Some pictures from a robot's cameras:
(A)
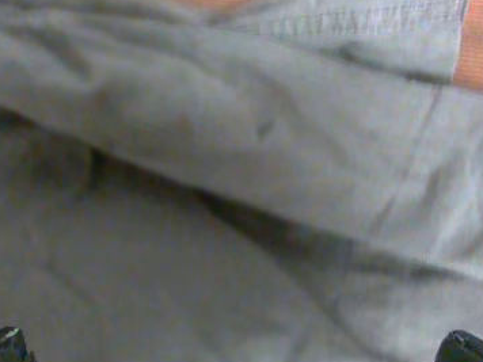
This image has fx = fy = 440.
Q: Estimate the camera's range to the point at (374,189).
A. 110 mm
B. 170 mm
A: B. 170 mm
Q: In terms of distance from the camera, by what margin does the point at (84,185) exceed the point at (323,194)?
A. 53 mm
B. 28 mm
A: B. 28 mm
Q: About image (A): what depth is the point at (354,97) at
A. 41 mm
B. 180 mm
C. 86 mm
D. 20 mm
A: B. 180 mm
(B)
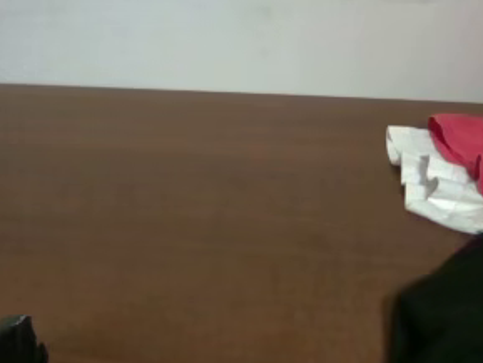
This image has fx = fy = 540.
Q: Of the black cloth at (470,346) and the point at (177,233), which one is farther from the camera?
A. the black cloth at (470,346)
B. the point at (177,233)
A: B. the point at (177,233)
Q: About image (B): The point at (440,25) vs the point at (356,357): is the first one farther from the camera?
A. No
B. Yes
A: B. Yes
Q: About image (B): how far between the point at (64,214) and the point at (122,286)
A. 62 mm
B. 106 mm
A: B. 106 mm
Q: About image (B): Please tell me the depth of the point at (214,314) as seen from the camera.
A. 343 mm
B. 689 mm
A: A. 343 mm
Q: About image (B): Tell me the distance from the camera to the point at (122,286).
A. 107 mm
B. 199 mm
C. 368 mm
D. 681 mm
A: C. 368 mm
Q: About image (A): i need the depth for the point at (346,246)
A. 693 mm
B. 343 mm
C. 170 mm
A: C. 170 mm
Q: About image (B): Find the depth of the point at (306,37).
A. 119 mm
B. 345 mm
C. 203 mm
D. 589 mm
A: D. 589 mm
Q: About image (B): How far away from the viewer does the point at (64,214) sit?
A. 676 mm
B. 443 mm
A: B. 443 mm
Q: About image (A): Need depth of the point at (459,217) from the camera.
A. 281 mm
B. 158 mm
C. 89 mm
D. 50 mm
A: B. 158 mm
